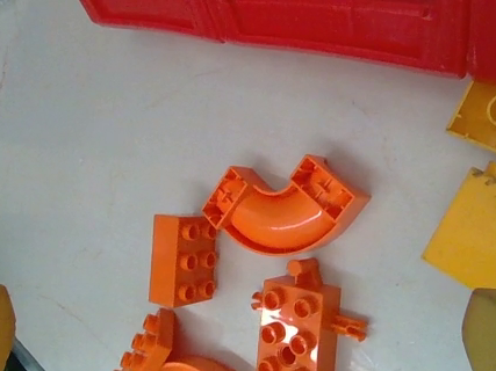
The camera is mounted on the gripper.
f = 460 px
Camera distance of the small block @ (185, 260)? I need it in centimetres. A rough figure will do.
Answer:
24 cm.
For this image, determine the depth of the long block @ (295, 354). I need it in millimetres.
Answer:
201 mm from the camera.
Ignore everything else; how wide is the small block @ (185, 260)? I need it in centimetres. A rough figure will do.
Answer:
roughly 4 cm
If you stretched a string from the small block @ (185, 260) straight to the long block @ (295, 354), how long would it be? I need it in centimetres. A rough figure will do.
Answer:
The distance is about 7 cm.
